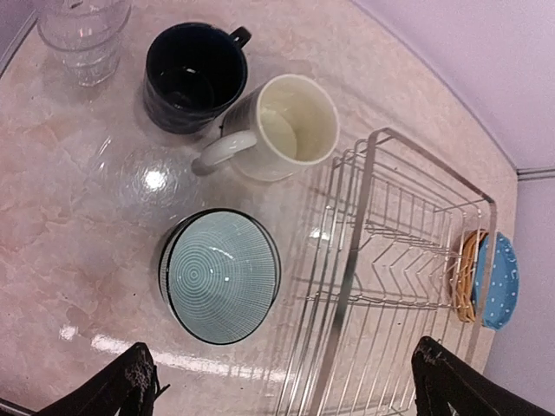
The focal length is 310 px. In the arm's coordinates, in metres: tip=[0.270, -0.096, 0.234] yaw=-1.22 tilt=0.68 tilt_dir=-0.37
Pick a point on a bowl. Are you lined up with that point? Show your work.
Bowl: pixel (221, 276)
Spot straight below the gripper: (174, 269)
Error right in the picture ≈ 0.043 m
Error up in the picture ≈ -0.005 m
Picture right, in the arm's axes = (cos(yaw), sin(yaw)) = (cos(-1.22), sin(-1.22)) = (0.344, -0.939)
Picture up, in the arm's axes = (-sin(yaw), cos(yaw)) = (0.939, 0.344)
Move = error right × picture right + error up × picture up = 0.043 × (0.344, -0.939) + (-0.005) × (0.939, 0.344) = (0.010, -0.042) m
New position = tip + move = (0.270, -0.096) + (0.010, -0.042) = (0.280, -0.138) m
Distance to move = √(0.010² + (-0.042)²) = 0.043 m
Lined up (within 0.02 m)? 0.043 ≥ 0.02, so no
